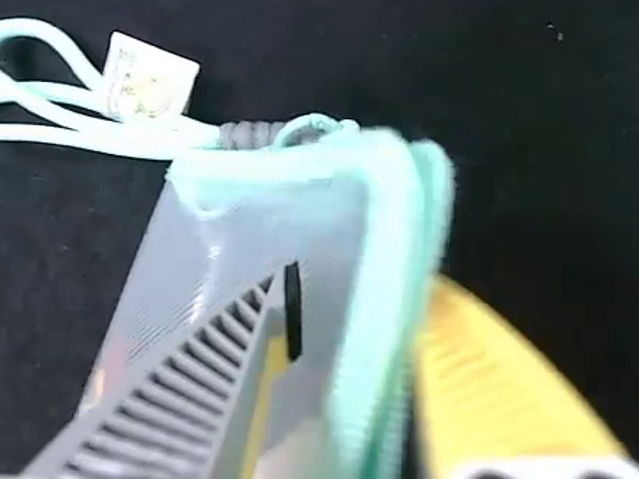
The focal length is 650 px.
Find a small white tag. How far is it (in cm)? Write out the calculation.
Position in the image: (150, 78)
Edge pixels: (104, 71), (188, 97)
Apparent size = √((188 − 104)² + (97 − 71)²) = 88 px
Actual size ≈ 3.0 cm
Distance from the camera = focal length × actual size / apparent size = 650 × 3.0 / 88 = 22.2 cm
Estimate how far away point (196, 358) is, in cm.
9.8
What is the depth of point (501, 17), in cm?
22.3
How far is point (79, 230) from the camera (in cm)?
21.4
